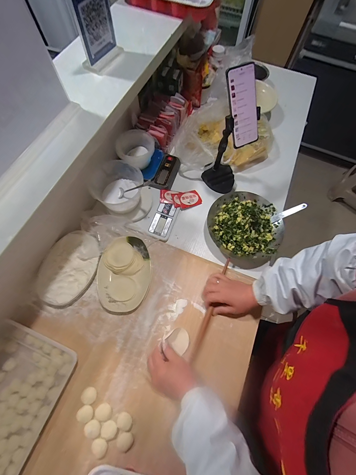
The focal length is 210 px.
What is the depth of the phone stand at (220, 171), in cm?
60.5
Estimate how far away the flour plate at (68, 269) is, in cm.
54.0
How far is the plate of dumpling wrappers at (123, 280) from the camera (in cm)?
54.6
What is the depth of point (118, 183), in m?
0.541
